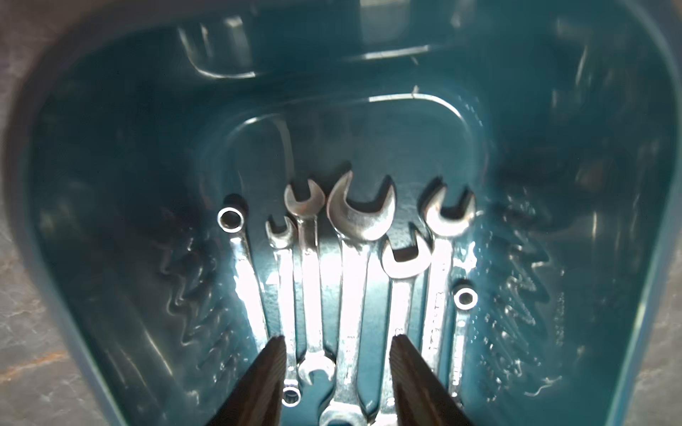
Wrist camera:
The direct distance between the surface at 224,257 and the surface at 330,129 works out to 82 mm.
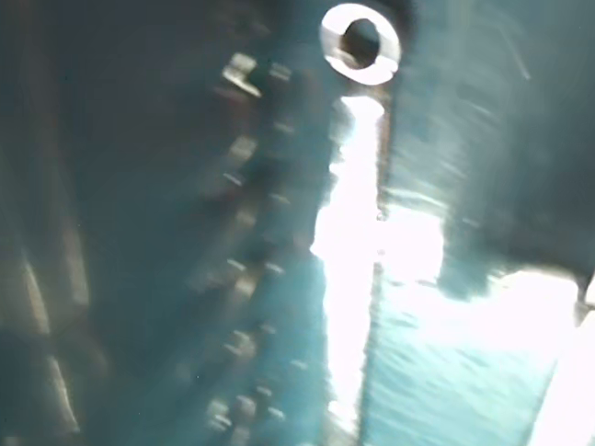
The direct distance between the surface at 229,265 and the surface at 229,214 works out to 10 mm.
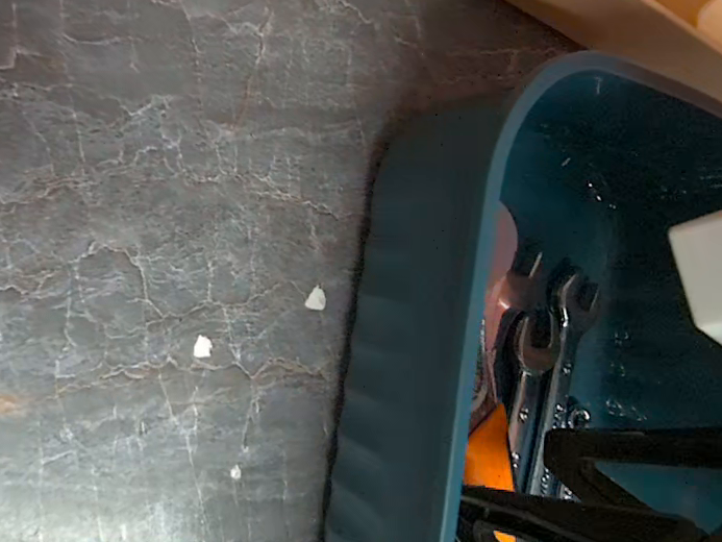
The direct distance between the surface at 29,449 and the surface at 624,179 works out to 267 mm.
